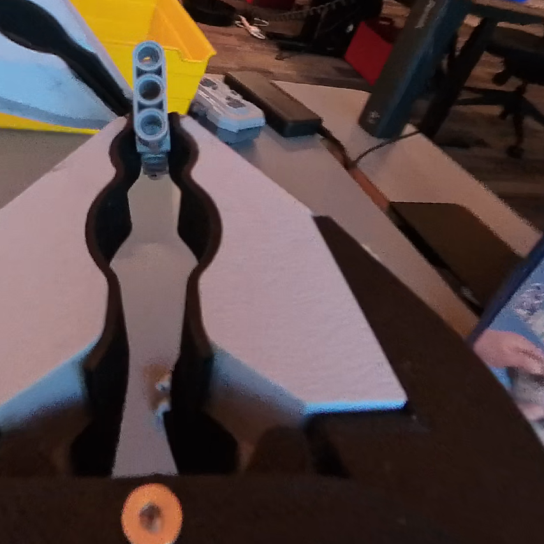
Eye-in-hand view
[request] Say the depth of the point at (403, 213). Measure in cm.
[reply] Approximately 53.7 centimetres.
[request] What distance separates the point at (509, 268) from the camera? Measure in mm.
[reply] Somewhere near 527 millimetres.
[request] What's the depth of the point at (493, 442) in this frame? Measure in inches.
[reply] I'd estimate 2.9 inches.
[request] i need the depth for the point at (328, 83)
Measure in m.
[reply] Its depth is about 2.855 metres.
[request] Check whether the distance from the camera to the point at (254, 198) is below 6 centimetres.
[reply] No.
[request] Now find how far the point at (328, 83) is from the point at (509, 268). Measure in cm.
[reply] approx 256.0 centimetres
